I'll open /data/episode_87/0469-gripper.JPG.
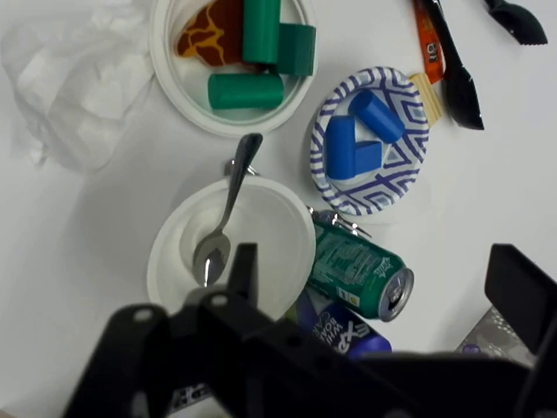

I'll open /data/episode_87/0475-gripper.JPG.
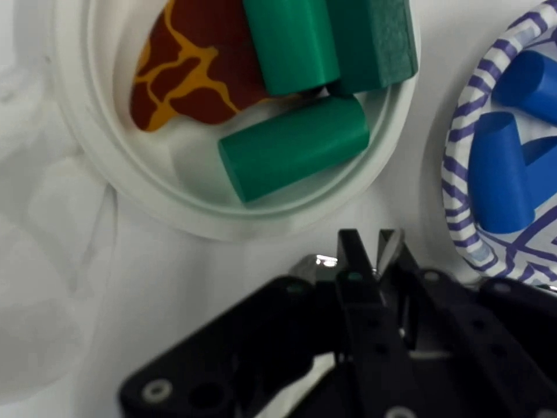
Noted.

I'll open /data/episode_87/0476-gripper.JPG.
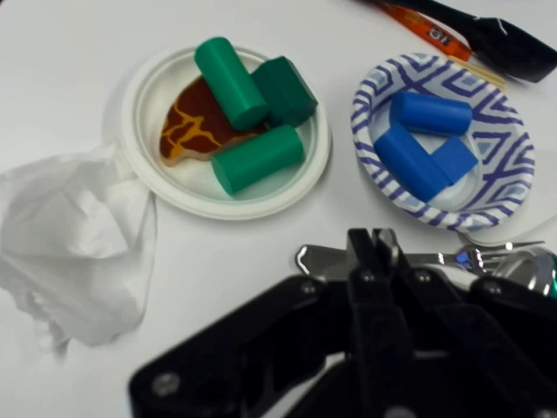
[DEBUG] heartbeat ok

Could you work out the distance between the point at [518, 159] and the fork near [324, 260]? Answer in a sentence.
The segment joining the point at [518, 159] and the fork near [324, 260] has a length of 6.6 inches.
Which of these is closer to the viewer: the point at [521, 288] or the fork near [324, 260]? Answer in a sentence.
In the comparison between the point at [521, 288] and the fork near [324, 260], the closer to the camera is the point at [521, 288].
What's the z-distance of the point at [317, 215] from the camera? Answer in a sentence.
The point at [317, 215] is at a depth of 12.3 inches.
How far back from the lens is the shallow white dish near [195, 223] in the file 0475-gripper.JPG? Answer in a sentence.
Relative to the camera, the shallow white dish near [195, 223] in the file 0475-gripper.JPG sits at a depth of 7.3 inches.
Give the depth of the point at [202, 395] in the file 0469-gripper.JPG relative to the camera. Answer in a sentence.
The point at [202, 395] in the file 0469-gripper.JPG has a depth from the camera of 16.2 inches.
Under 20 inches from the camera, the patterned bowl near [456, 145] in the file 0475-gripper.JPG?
Yes.
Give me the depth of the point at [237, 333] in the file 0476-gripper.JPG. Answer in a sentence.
The point at [237, 333] in the file 0476-gripper.JPG appears at a camera distance of 4.0 inches.
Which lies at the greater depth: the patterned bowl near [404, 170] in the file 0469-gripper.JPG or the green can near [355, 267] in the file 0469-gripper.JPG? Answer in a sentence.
Of the two, the patterned bowl near [404, 170] in the file 0469-gripper.JPG and the green can near [355, 267] in the file 0469-gripper.JPG, the farther is the patterned bowl.
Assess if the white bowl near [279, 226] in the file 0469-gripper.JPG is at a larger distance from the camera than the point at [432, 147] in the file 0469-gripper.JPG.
No.
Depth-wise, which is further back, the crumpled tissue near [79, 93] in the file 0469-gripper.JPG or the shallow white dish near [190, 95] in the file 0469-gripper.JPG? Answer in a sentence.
Between the crumpled tissue near [79, 93] in the file 0469-gripper.JPG and the shallow white dish near [190, 95] in the file 0469-gripper.JPG, the object deeper in the scene is the shallow white dish.
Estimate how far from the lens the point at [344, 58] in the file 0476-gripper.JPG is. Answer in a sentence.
The distance between the lens and the point at [344, 58] in the file 0476-gripper.JPG is 14.9 inches.
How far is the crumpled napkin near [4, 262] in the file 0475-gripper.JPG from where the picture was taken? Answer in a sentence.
The distance from the camera to the crumpled napkin near [4, 262] in the file 0475-gripper.JPG is 6.0 inches.
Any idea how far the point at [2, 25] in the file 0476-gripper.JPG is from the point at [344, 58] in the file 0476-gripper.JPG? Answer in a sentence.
The direct distance between the point at [2, 25] in the file 0476-gripper.JPG and the point at [344, 58] in the file 0476-gripper.JPG works out to 10.5 inches.
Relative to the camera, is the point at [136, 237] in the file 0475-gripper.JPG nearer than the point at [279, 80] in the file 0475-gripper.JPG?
No.
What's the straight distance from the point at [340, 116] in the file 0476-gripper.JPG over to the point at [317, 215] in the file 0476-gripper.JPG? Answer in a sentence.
The distance of the point at [340, 116] in the file 0476-gripper.JPG from the point at [317, 215] in the file 0476-gripper.JPG is about 3.7 inches.
